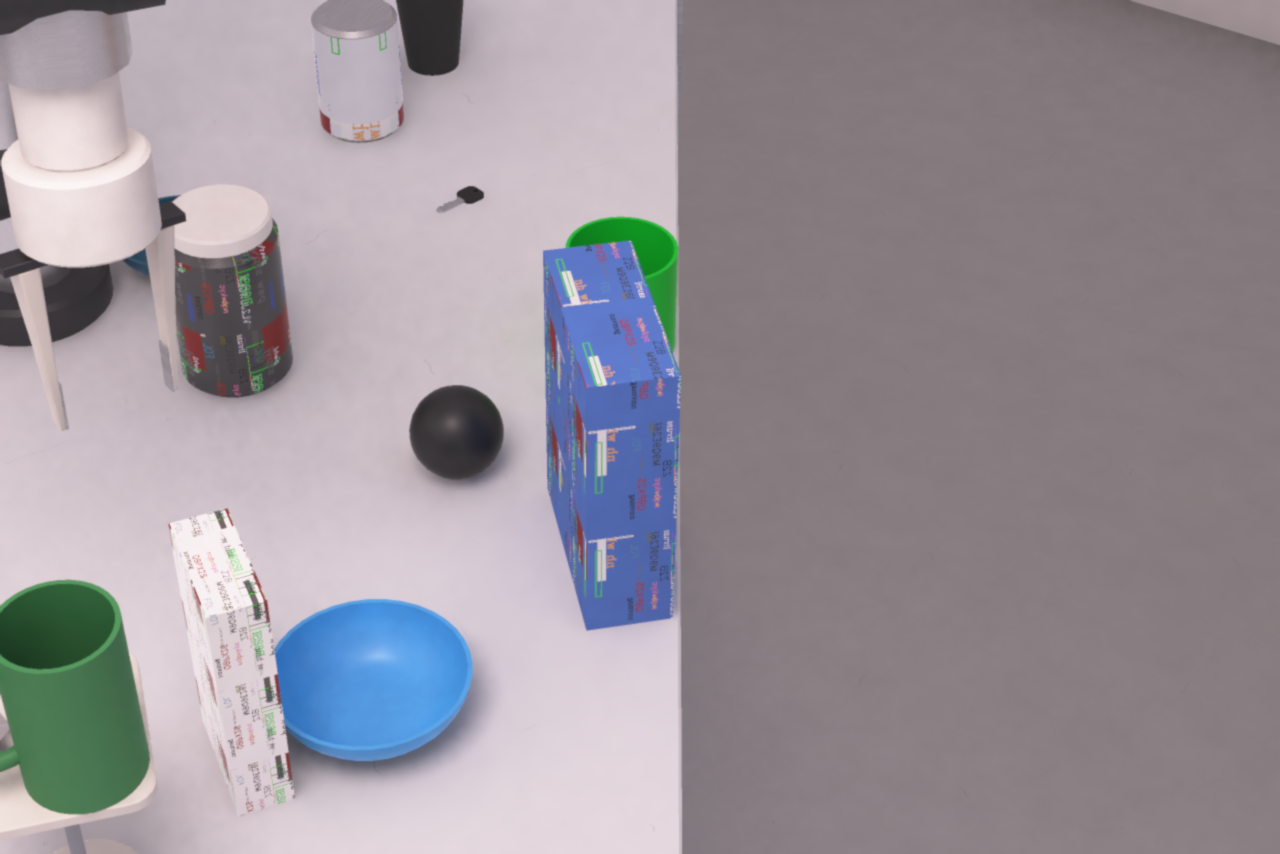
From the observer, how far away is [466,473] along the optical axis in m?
1.471

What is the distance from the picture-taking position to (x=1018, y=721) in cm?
238.5

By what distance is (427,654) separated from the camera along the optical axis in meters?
1.343

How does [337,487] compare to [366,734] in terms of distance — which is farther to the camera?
[337,487]

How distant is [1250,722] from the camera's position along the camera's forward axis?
7.839 ft

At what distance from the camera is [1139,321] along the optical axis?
2977mm

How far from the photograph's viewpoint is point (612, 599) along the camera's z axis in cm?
136.8

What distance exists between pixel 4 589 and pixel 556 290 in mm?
431

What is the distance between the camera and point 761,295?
3.012 m

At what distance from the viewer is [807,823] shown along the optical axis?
2.267 m

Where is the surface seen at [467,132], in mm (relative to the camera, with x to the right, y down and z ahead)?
(-154, -262, 1857)

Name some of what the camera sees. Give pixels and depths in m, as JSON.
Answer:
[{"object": "can", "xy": [358, 69], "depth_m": 1.790}, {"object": "bowl", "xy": [371, 678], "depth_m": 1.341}]

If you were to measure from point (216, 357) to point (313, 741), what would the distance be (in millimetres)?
386

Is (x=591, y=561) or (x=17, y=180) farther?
(x=591, y=561)

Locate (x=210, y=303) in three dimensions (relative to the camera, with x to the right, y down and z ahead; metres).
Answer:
(-0.309, -0.089, 1.502)

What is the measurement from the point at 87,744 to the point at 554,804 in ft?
1.050

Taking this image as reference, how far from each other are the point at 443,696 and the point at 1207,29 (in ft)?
8.886

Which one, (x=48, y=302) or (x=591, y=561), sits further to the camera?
(x=48, y=302)
